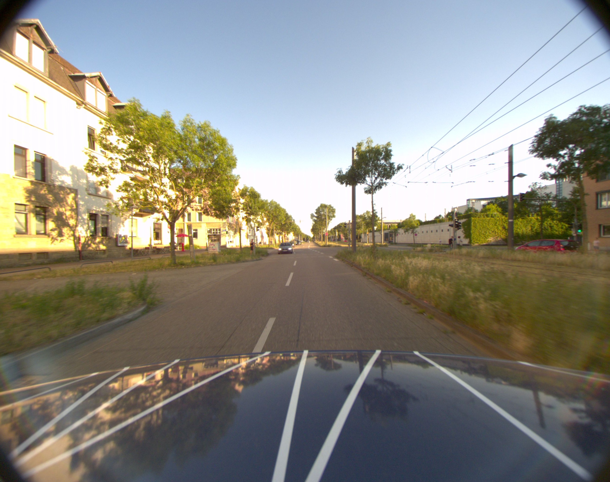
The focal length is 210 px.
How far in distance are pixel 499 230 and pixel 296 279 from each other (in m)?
53.2

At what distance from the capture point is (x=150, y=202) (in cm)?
1392

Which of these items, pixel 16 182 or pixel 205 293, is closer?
pixel 205 293

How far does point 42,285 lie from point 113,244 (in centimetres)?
1204

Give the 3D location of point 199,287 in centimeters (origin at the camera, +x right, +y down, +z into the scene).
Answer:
(-407, 167, 819)

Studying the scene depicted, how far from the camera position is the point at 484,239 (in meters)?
44.0

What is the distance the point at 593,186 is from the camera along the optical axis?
2506 cm

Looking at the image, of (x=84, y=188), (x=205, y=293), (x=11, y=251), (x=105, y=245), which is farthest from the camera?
(x=105, y=245)

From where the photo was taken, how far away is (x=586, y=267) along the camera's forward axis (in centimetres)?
939

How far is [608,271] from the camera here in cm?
861

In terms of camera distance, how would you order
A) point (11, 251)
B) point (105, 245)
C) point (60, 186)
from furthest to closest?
point (105, 245) → point (60, 186) → point (11, 251)

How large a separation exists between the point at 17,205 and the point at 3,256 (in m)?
2.97

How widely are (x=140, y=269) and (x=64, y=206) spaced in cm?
869

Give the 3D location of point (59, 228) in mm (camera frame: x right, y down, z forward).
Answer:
(-16543, -1005, 14369)

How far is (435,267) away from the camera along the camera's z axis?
7168 millimetres

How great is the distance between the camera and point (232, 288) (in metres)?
7.88

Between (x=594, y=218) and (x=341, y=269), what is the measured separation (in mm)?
34970

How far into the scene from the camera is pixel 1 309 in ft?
17.0

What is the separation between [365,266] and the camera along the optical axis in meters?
10.5

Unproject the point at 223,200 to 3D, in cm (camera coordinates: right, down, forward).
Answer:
(-499, -257, 1292)

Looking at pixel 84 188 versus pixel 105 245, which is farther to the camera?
pixel 105 245

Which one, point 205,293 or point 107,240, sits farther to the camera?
point 107,240

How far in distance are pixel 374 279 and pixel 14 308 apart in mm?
9491
